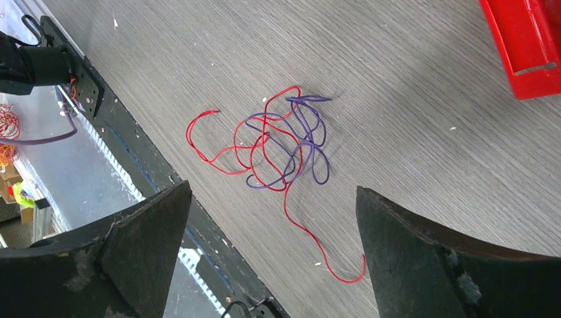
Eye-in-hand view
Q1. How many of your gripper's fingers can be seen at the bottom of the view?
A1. Two

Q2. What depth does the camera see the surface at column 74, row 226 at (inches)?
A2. 28.3 in.

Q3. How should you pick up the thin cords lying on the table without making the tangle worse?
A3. Pinch a loose end and lift slowly

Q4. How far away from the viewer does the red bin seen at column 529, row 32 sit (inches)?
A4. 6.1 in.

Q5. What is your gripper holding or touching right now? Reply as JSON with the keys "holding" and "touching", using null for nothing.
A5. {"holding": null, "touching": null}

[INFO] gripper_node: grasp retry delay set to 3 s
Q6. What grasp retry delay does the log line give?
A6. 3 s

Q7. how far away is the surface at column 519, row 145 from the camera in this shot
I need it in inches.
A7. 8.0 in.

